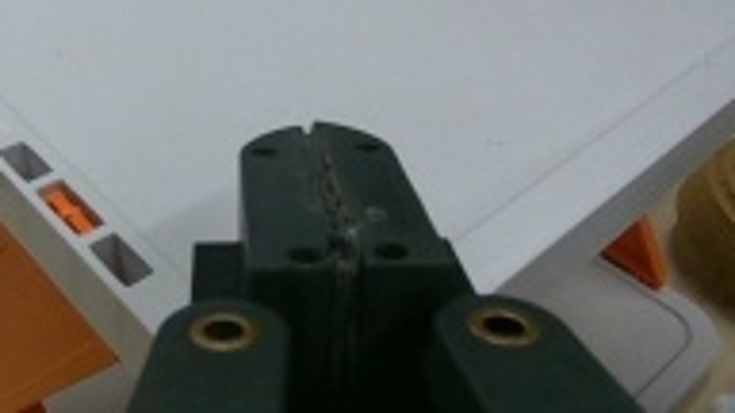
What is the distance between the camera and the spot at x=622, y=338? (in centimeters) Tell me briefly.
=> The spot at x=622, y=338 is at a depth of 32.5 centimeters.
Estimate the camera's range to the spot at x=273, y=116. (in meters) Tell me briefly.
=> The spot at x=273, y=116 appears at a camera distance of 0.128 meters.
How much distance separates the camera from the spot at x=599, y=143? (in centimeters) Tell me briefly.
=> Seen from the camera, the spot at x=599, y=143 lies at a depth of 12.5 centimeters.
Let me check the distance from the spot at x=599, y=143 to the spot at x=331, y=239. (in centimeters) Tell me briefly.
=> A string stretched from the spot at x=599, y=143 to the spot at x=331, y=239 would measure 5.8 centimeters.
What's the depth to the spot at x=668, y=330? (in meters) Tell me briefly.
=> From the lens, the spot at x=668, y=330 is about 0.331 meters away.
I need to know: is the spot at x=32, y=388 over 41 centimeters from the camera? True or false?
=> false
